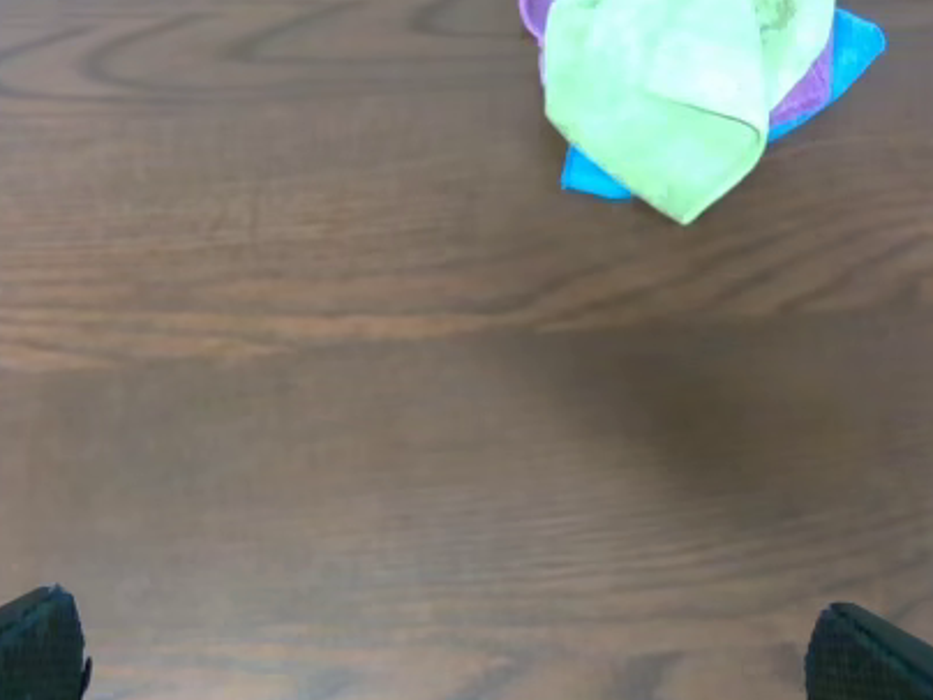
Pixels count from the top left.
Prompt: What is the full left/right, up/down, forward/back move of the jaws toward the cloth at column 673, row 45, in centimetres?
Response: 13.5 centimetres right, 7.1 centimetres up, 41.3 centimetres forward

